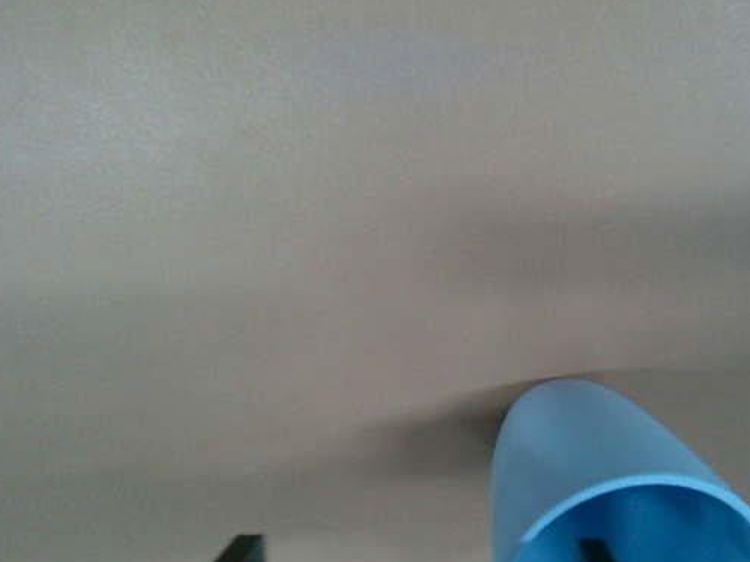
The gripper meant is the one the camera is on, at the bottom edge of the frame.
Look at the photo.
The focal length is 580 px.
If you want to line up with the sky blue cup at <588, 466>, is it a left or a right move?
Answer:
right
